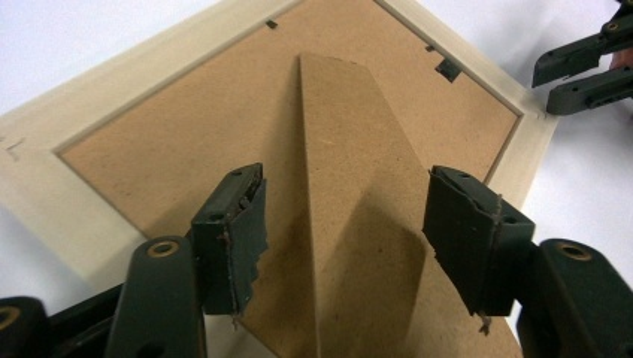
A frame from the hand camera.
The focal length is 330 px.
As seen in the photo, which lies farther from the camera: the stand at (351, 140) or the point at (300, 30)? Don't guess: give None if it isn't shown. Answer: The point at (300, 30).
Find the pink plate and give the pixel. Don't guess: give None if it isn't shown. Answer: None
